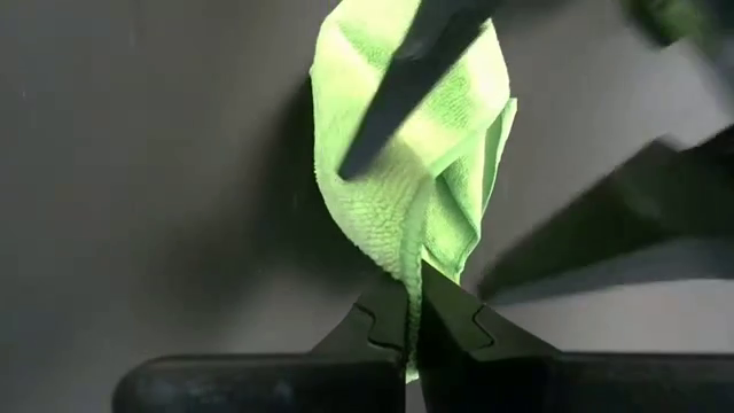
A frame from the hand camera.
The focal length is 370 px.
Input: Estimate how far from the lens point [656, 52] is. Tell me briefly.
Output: The depth is 37.2 cm.
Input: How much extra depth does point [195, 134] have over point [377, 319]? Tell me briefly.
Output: Point [195, 134] is 14.7 cm farther back.
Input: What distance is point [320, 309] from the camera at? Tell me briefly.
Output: 23.7 cm from the camera.
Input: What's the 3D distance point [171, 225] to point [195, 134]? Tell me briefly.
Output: Looks like 5.4 cm.
